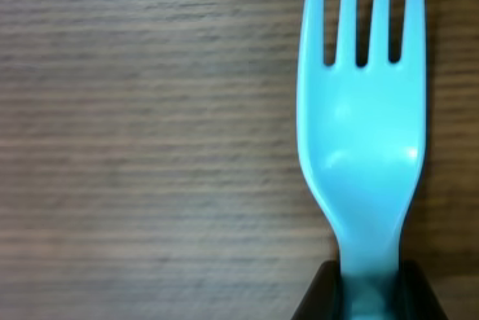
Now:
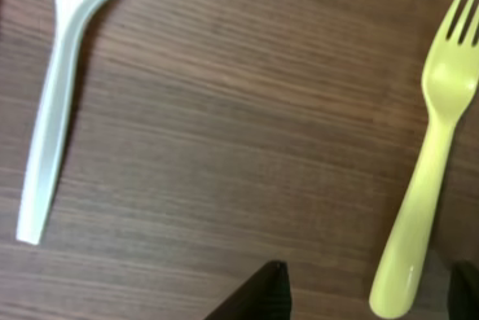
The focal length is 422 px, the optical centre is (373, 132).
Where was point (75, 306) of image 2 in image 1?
out of view
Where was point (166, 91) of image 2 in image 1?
[90, 290]
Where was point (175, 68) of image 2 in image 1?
[84, 254]
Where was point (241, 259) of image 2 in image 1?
out of view
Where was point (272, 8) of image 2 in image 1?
[186, 114]
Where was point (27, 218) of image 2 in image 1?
out of view
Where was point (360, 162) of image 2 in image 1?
out of view
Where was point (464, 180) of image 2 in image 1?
out of view
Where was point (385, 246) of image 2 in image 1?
out of view
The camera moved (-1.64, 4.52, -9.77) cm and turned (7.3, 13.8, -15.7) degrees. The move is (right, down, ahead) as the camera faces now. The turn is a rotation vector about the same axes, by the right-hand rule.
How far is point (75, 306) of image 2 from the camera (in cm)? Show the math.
In image 1: out of view, so can't triangulate
Depth: about 19.5 cm
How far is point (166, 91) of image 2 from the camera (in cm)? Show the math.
In image 1: (90, 290)
Lens distortion: too large to triangulate
Depth: about 17.8 cm
